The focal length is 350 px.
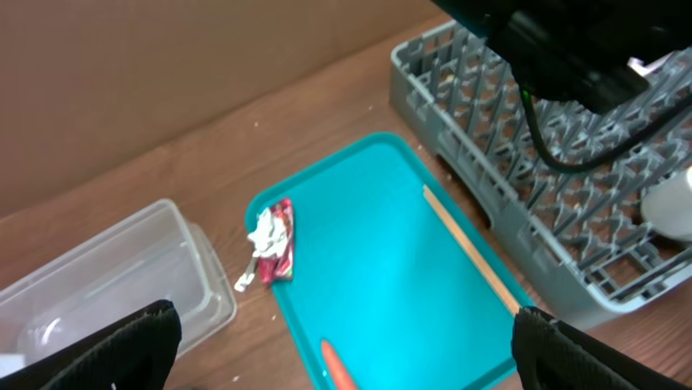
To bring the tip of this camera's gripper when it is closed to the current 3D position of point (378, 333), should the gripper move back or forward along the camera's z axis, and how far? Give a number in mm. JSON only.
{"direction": "forward", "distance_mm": 387}

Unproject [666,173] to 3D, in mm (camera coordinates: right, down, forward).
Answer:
(470, -33, 512)

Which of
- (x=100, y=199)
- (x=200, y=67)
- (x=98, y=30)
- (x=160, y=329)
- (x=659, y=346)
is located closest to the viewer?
(x=160, y=329)

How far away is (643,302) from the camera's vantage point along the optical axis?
1.197 feet

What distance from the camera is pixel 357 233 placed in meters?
0.554

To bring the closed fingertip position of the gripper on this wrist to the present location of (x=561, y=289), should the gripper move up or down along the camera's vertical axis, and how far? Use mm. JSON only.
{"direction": "down", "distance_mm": 81}

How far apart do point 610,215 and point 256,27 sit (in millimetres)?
633

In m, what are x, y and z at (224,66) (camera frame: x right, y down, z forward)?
(-0.225, -0.237, 0.641)

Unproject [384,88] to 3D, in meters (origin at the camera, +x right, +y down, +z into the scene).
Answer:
(0.073, -0.212, 0.692)

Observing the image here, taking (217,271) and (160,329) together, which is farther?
(217,271)

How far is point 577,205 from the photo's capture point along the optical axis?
0.523m

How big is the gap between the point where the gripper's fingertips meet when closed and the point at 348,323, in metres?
0.424

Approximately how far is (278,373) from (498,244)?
0.364 meters

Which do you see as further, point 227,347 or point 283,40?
point 283,40

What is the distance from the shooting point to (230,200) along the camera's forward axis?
62.0cm

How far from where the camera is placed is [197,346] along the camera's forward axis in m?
0.510

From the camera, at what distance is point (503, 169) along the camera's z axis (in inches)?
22.04

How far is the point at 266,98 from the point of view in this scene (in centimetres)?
72.5

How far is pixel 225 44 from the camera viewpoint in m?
0.609

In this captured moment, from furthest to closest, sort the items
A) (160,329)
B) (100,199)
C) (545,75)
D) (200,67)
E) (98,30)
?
(100,199) → (200,67) → (98,30) → (545,75) → (160,329)

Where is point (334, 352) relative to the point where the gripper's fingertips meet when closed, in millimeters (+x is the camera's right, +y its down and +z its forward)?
(-16, 176, 377)

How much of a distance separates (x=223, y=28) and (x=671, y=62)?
2.473 ft

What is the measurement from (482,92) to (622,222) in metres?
0.304

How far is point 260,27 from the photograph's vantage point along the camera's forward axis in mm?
612

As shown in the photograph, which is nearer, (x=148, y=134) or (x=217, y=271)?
(x=217, y=271)

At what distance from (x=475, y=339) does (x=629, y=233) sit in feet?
0.873

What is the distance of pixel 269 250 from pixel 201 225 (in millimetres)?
155
